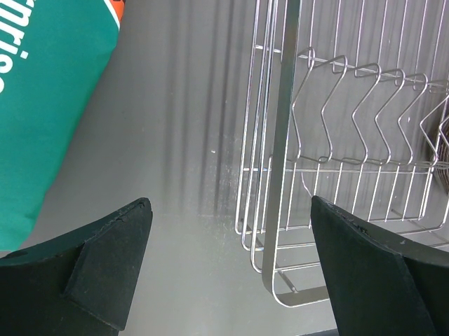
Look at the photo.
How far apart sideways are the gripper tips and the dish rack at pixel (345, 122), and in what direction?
Right: 5.3 inches.

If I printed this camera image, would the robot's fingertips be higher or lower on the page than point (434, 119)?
Lower.

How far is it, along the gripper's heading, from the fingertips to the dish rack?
6.6 inches.

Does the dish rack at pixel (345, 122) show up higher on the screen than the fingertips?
Yes.

